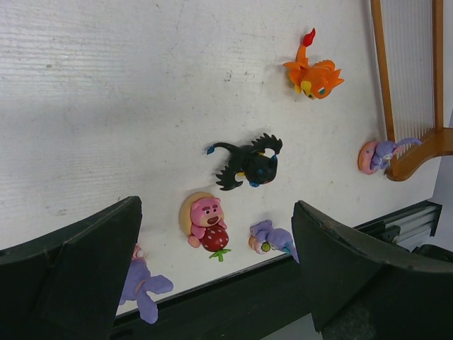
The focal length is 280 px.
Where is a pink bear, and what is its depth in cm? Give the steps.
Position in the image: (207, 212)
Endpoints: (192, 222), (224, 222)
Size in pixels = 224 - 192 = 32 px
True size ~ 3.8 cm
Depth = focal length * true size / size in pixels = 280 * 3.8 / 32 = 33.2 cm
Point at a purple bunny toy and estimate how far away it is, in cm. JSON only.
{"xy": [140, 282], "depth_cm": 26.0}
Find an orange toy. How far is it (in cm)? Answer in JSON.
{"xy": [316, 79], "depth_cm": 32.5}
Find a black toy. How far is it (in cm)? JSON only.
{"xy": [248, 161], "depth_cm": 32.3}
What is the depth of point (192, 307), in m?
0.375
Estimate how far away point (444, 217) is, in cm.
74.1
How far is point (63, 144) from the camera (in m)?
0.248
